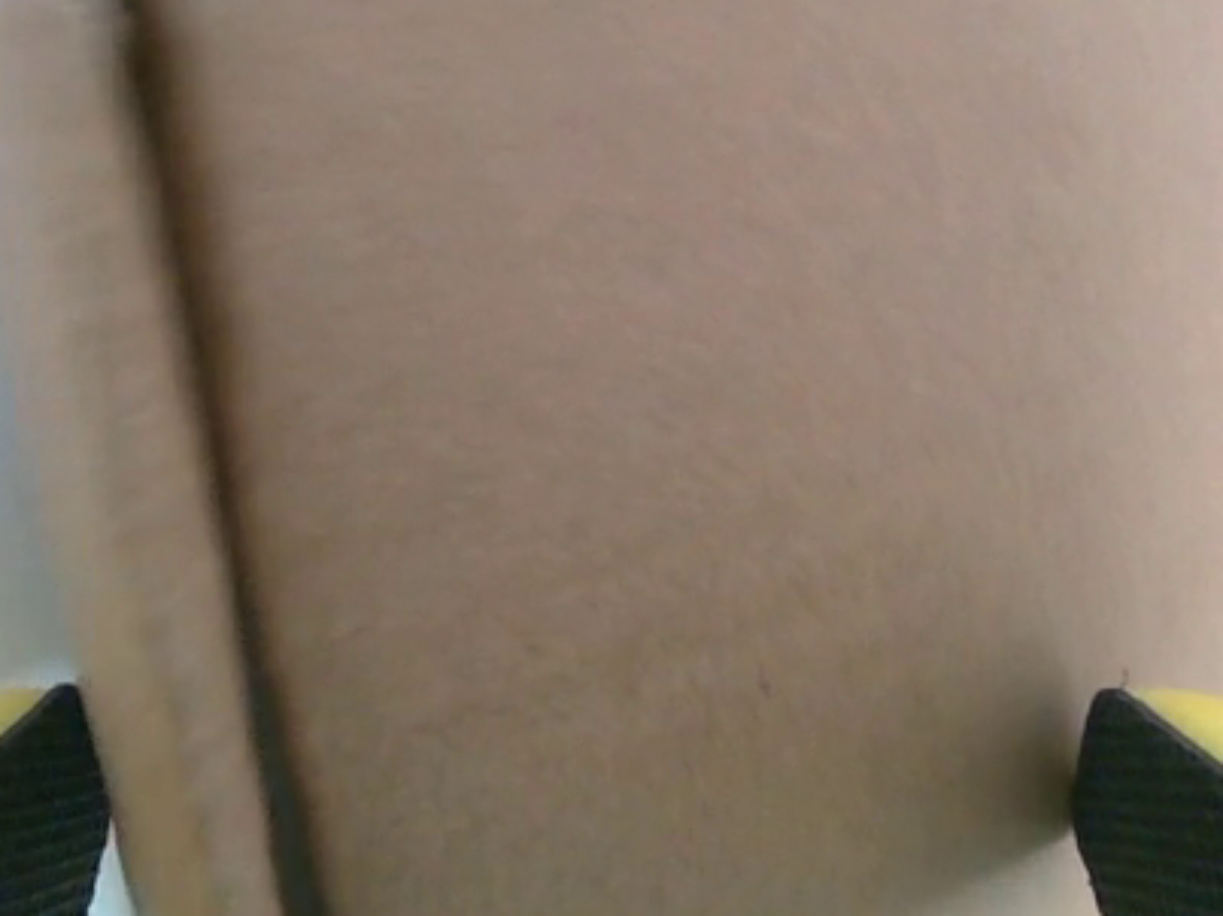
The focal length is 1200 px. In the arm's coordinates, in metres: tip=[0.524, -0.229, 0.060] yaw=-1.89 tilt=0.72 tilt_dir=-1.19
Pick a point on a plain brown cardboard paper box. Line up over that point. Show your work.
Plain brown cardboard paper box: pixel (702, 332)
Spot straight below the gripper: (590, 754)
Offset right in the image ≈ 0.004 m
Offset up in the image ≈ 0.033 m
Image right, in the arm's axes = (cos(yaw), sin(yaw)) = (cos(-1.89), sin(-1.89)) = (-0.314, -0.949)
Image up, in the arm's axes = (-sin(yaw), cos(yaw)) = (0.949, -0.314)
Move = offset right * image right + offset up * image up = 0.004 * (-0.314, -0.949) + 0.033 * (0.949, -0.314) = (0.030, -0.014) m
Target = tip + move = (0.524, -0.229) + (0.030, -0.014) = (0.554, -0.243) m
Distance to move = sqrt(0.030^2 + (-0.014)^2) = 0.033 m
Lined up already (within 0.02 m)? 0.033 >= 0.02, so no
